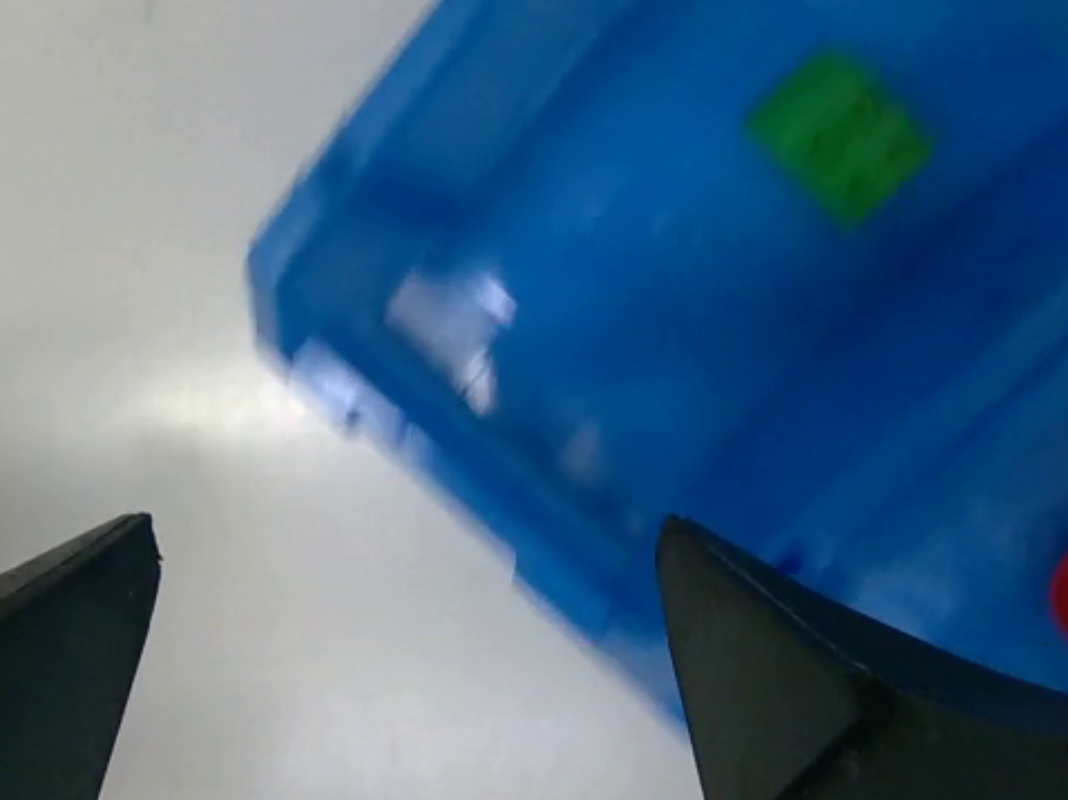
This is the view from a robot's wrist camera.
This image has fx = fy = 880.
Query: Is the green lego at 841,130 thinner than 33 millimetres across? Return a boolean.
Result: false
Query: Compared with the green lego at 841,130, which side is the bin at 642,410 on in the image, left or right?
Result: left
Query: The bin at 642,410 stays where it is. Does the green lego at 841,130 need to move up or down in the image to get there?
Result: down
